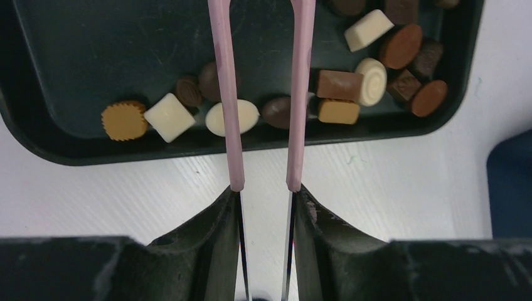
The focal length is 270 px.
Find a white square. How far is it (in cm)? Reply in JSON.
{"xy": [169, 116], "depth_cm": 19.6}
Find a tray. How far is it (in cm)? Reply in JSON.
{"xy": [96, 52], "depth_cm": 19.1}
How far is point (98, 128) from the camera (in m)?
0.21
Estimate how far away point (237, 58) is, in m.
0.21
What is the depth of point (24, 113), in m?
0.18
